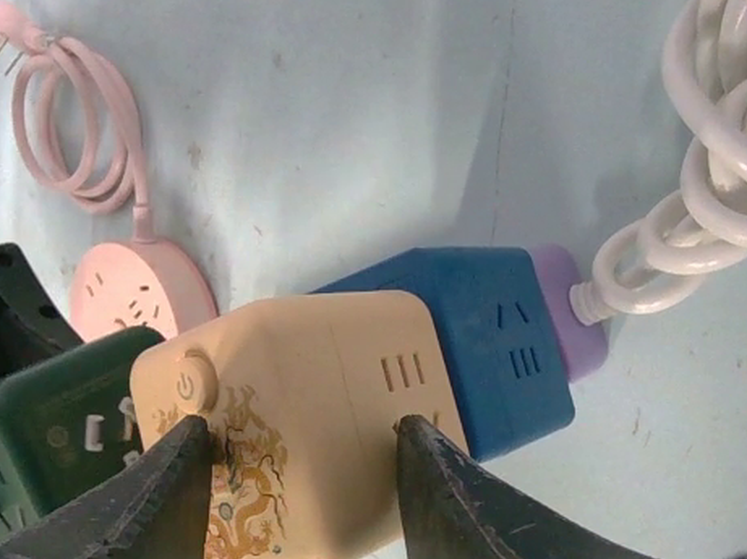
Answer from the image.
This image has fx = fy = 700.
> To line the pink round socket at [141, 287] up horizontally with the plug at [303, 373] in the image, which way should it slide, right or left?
right
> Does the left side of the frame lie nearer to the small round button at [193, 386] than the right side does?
yes
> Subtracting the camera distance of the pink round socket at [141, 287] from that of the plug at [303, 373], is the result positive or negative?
negative
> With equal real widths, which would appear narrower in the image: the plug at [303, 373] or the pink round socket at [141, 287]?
the pink round socket
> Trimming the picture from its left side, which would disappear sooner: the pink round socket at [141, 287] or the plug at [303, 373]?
the pink round socket
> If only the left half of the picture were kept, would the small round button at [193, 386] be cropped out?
no
